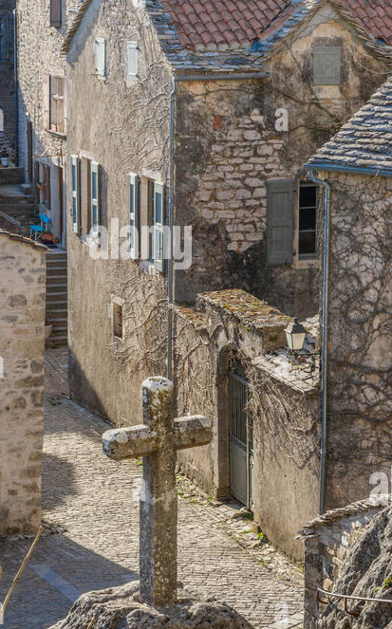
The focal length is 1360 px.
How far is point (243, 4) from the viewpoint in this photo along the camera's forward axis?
22877mm

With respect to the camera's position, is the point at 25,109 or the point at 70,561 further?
the point at 25,109

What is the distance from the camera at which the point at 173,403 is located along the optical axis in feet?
34.6

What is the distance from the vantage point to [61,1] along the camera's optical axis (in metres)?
34.2

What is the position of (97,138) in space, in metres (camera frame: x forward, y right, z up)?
(25.81, -1.88, 3.37)

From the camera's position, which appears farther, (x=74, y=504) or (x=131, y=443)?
(x=74, y=504)

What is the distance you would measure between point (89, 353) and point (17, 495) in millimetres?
7253

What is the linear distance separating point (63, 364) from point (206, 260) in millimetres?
8825

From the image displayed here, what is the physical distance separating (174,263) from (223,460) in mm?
3350

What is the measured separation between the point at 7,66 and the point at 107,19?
20.0 metres

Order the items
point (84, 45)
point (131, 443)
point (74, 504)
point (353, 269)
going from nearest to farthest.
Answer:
point (131, 443) → point (353, 269) → point (74, 504) → point (84, 45)

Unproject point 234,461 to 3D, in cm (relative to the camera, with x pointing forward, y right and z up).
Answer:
(2126, 60, -229)

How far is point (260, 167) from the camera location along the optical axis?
880 inches

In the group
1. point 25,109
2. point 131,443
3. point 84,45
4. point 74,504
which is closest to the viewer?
point 131,443

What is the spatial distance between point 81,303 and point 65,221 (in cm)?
376

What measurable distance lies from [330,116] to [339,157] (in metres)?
6.14

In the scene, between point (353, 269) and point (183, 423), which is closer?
point (183, 423)

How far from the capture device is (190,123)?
21834 mm

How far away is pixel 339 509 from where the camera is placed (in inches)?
561

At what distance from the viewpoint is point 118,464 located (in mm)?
23894

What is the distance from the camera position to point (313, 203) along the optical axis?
23.1m

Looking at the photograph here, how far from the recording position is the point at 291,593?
17.7 meters

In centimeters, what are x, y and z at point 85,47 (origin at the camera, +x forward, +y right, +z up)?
(2626, -214, 519)
